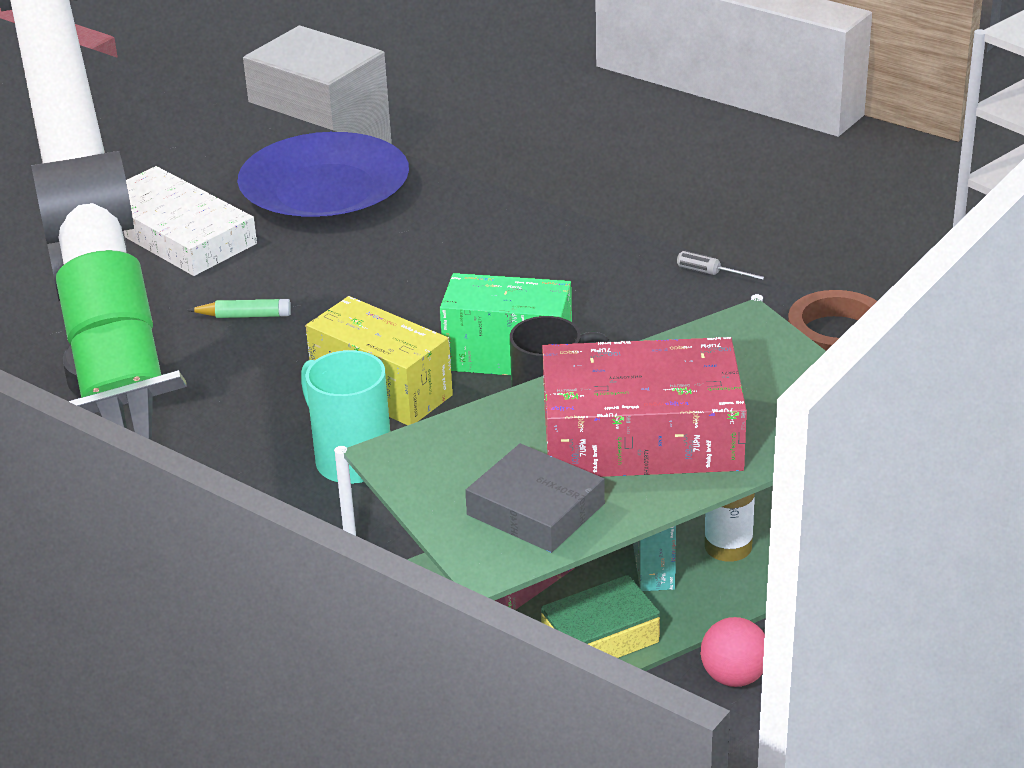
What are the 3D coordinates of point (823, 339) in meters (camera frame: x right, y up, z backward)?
(0.316, 0.045, -1.997)

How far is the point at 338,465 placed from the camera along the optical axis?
1.668 m

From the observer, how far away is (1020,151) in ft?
10.951

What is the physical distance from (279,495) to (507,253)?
473 mm

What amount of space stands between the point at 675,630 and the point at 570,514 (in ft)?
0.638

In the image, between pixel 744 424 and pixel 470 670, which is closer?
pixel 470 670

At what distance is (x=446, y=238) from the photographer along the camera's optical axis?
222.8 centimetres

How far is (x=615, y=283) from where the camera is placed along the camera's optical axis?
214.0cm

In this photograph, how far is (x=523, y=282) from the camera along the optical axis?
2.004m

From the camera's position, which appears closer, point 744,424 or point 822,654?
point 822,654

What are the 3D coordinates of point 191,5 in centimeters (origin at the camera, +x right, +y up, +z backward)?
(-79.9, 94.3, -490.9)

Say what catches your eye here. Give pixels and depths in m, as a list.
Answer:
- screwdriver [706,264]: 2.137 m

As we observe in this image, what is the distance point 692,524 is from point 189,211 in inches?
29.70

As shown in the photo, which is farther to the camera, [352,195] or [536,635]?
[352,195]

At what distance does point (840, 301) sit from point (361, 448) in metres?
0.632

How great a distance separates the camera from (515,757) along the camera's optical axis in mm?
1297

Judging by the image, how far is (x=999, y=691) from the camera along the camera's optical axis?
168.3 cm

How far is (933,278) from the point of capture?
1.227 metres
